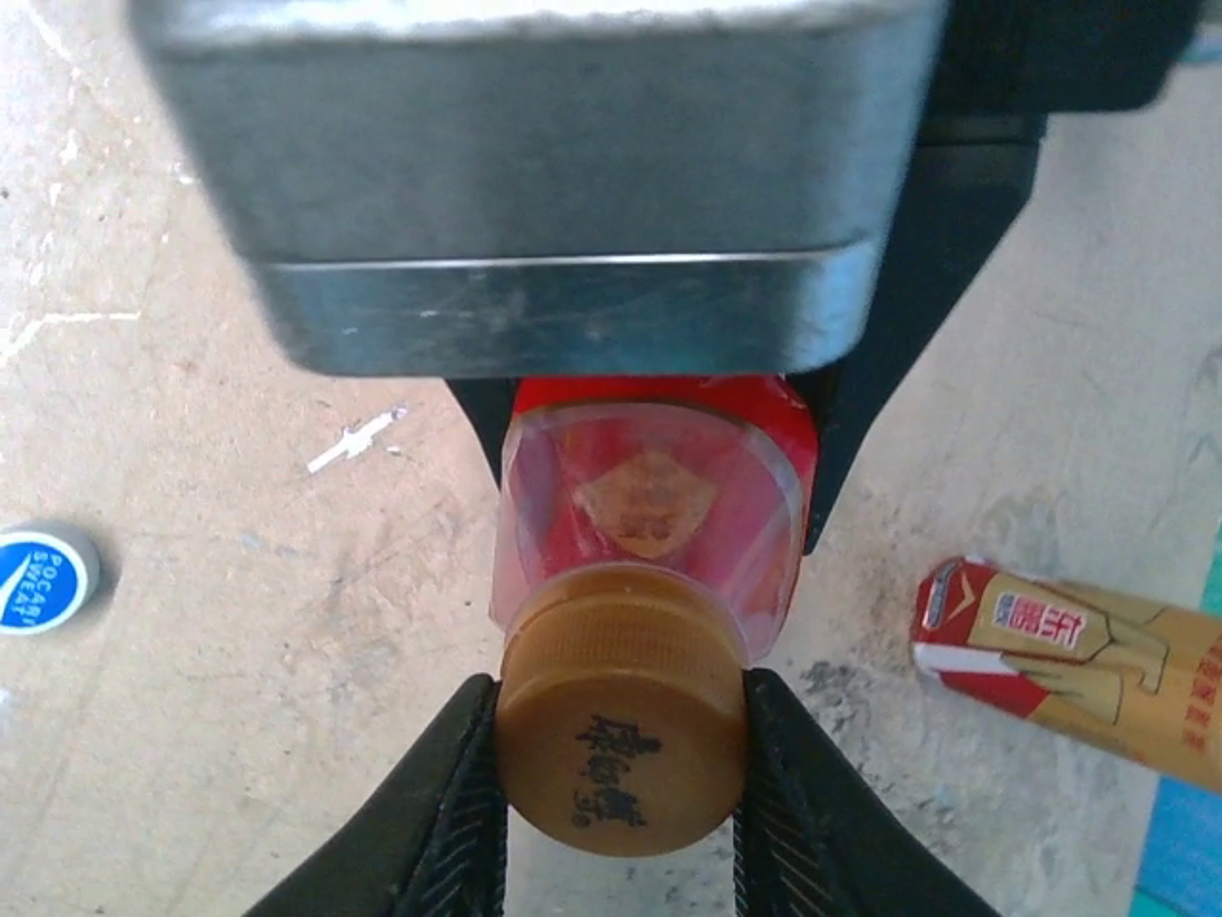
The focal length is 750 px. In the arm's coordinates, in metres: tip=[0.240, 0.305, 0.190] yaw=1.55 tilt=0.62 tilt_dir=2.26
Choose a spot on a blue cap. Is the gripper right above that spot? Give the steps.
Blue cap: pixel (35, 577)
Spot straight below the gripper: (622, 709)
Error right in the picture ~ -0.094 m
Error up in the picture ~ -0.011 m, after correcting for the viewing angle (in raw pixels, the point is above the landing spot)
Picture right, in the arm's axes = (cos(yaw), sin(yaw)) = (cos(1.55), sin(1.55)) = (0.021, 1.000)
Picture up, in the arm's axes = (-sin(yaw), cos(yaw)) = (-1.000, 0.021)
Move = error right * picture right + error up * picture up = -0.094 * (0.021, 1.000) + (-0.011) * (-1.000, 0.021) = (0.009, -0.094) m
Goal = tip + move = (0.240, 0.305) + (0.009, -0.094) = (0.249, 0.211) m
Length of the move = sqrt(0.009**2 + (-0.094)**2) = 0.094 m
Lined up (within 0.02 m)? 0.094 >= 0.02, so no
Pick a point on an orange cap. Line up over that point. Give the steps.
Orange cap: pixel (621, 736)
Spot straight below the gripper: (622, 709)
Error right in the picture ~ -0.006 m
Error up in the picture ~ 0.004 m
Picture right, in the arm's axes = (cos(yaw), sin(yaw)) = (cos(1.55), sin(1.55)) = (0.021, 1.000)
Picture up, in the arm's axes = (-sin(yaw), cos(yaw)) = (-1.000, 0.021)
Move = error right * picture right + error up * picture up = -0.006 * (0.021, 1.000) + 0.004 * (-1.000, 0.021) = (-0.004, -0.006) m
Goal = tip + move = (0.240, 0.305) + (-0.004, -0.006) = (0.236, 0.299) m
Length of the move = sqrt((-0.004)**2 + (-0.006)**2) = 0.007 m
Lined up already (within 0.02 m)? 0.007 < 0.02, so yes
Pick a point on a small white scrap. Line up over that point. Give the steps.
Small white scrap: pixel (354, 444)
Spot straight below the gripper: (622, 709)
Error right in the picture ~ -0.004 m
Error up in the picture ~ 0.022 m
Picture right, in the arm's axes = (cos(yaw), sin(yaw)) = (cos(1.55), sin(1.55)) = (0.021, 1.000)
Picture up, in the arm's axes = (-sin(yaw), cos(yaw)) = (-1.000, 0.021)
Move = error right * picture right + error up * picture up = -0.004 * (0.021, 1.000) + 0.022 * (-1.000, 0.021) = (-0.022, -0.004) m
Goal = tip + move = (0.240, 0.305) + (-0.022, -0.004) = (0.218, 0.301) m
Length of the move = sqrt((-0.022)**2 + (-0.004)**2) = 0.022 m
Lined up already (within 0.02 m)? 0.022 >= 0.02, so no
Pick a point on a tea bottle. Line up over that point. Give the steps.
Tea bottle: pixel (1089, 660)
Spot straight below the gripper: (622, 709)
Error right in the picture ~ 0.260 m
Error up in the picture ~ -0.071 m, after correcting for the viewing angle (in raw pixels, the point is above the landing spot)
Picture right, in the arm's axes = (cos(yaw), sin(yaw)) = (cos(1.55), sin(1.55)) = (0.021, 1.000)
Picture up, in the arm's axes = (-sin(yaw), cos(yaw)) = (-1.000, 0.021)
Move = error right * picture right + error up * picture up = 0.260 * (0.021, 1.000) + (-0.071) * (-1.000, 0.021) = (0.076, 0.259) m
Goal = tip + move = (0.240, 0.305) + (0.076, 0.259) = (0.316, 0.564) m
Length of the move = sqrt(0.076**2 + 0.259**2) = 0.270 m
Lined up already (within 0.02 m)? 0.270 >= 0.02, so no
